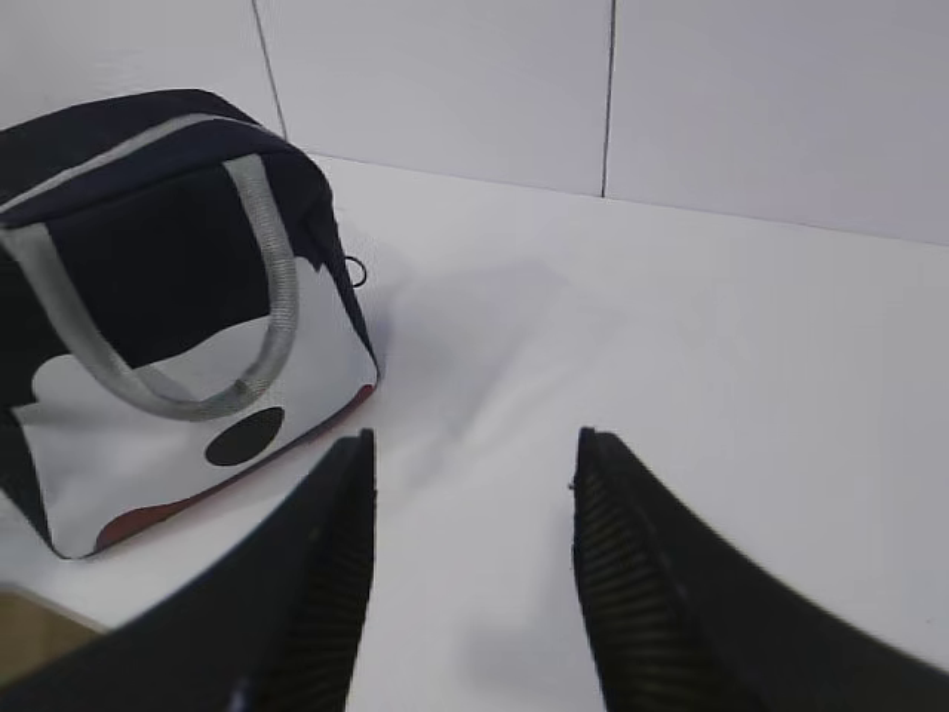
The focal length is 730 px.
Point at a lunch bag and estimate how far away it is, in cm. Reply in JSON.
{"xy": [162, 281], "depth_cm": 38.0}
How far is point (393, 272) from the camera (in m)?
0.671
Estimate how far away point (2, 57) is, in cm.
102.8
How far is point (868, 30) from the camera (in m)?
0.573
